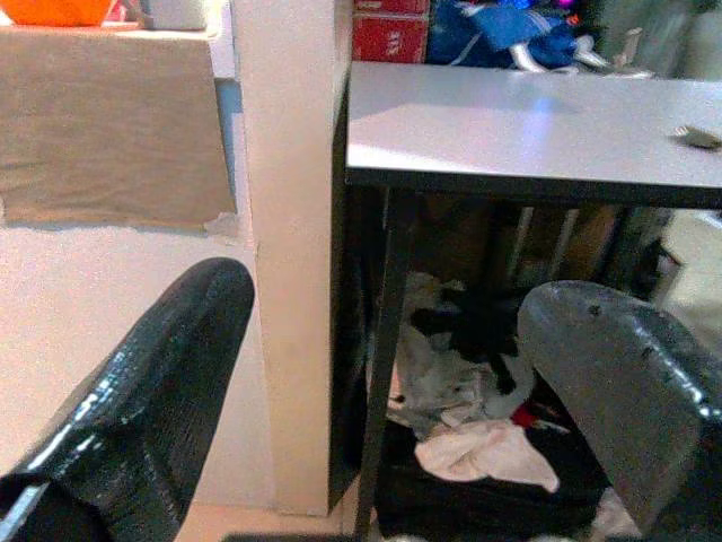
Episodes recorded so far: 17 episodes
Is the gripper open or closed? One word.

Open

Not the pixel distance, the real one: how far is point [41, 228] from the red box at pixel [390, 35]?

~75.8 cm

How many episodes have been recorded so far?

17 episodes

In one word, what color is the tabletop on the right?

White

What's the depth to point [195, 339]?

7.2 cm from the camera.

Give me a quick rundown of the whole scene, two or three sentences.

Two black fingers frame the view, with a pale wall and pillar on the left and a white-topped table with a dark edge on the right. Crumpled cloth or bags, mostly white and grey, are piled in the dark space under the table. Red boxes and some blue material sit at the back of the tabletop, and something bright orange is on a ledge at top left.

